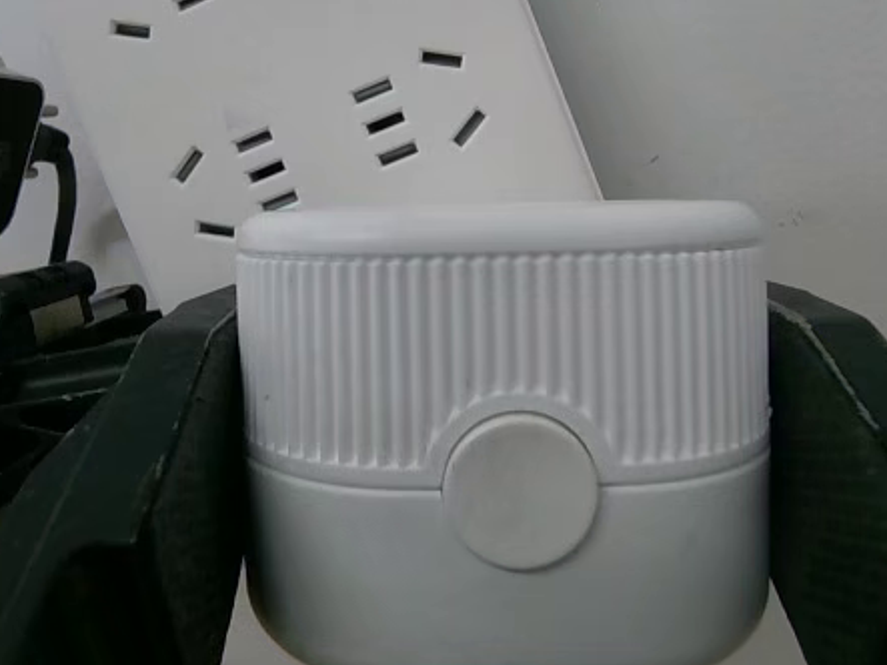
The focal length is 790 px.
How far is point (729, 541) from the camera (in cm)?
7.4
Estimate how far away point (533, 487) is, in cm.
7.0
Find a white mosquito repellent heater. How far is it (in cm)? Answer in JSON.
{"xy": [509, 419], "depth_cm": 7.0}
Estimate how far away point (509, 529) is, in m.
0.070
